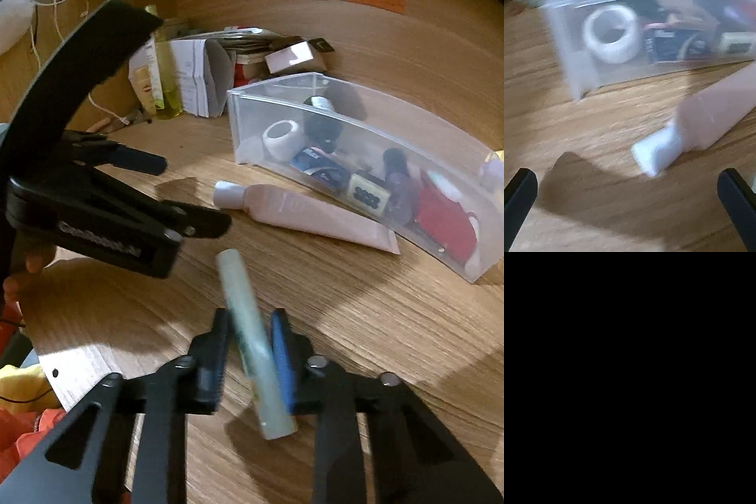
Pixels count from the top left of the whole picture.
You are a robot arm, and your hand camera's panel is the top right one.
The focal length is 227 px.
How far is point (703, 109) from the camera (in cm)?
13.6
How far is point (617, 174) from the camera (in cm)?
12.8
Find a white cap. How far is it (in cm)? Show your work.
Location: (659, 150)
Edges: (650, 135), (669, 165)
Span in pixels = √((669 − 650)² + (165 − 135)²) = 36 px
Physical span ≈ 1.9 cm
Distance = focal length × physical span ÷ span in pixels = 227 × 1.9 ÷ 36 = 12.0 cm
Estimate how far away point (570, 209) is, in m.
0.12
